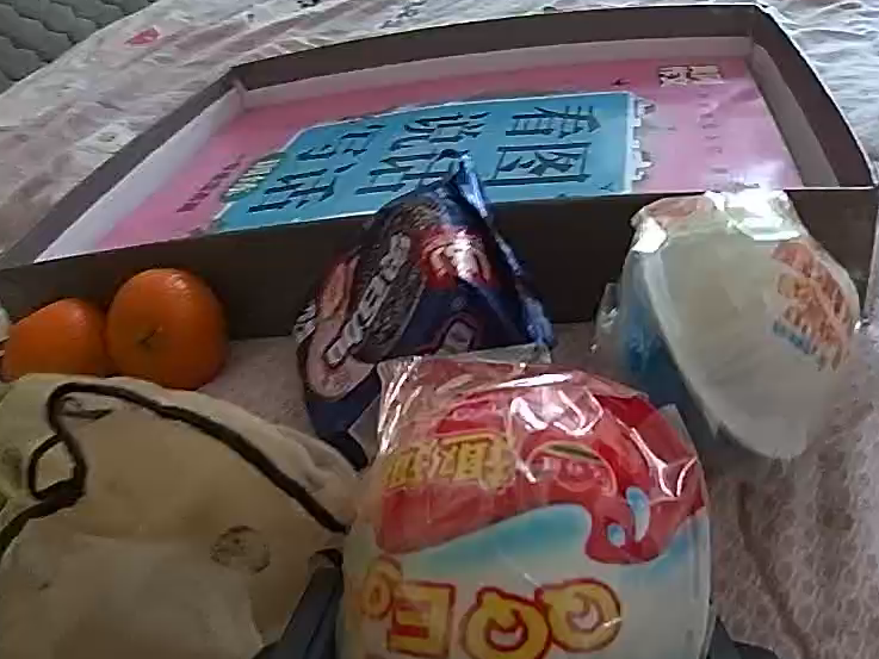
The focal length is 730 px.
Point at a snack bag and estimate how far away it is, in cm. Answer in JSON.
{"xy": [525, 560], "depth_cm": 8.1}
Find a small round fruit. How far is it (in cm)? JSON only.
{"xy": [167, 334], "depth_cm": 18.9}
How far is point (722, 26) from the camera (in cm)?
33.2
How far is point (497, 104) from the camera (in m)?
0.326
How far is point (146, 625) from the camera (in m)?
0.094
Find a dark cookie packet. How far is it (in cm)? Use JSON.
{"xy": [432, 280], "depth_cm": 14.2}
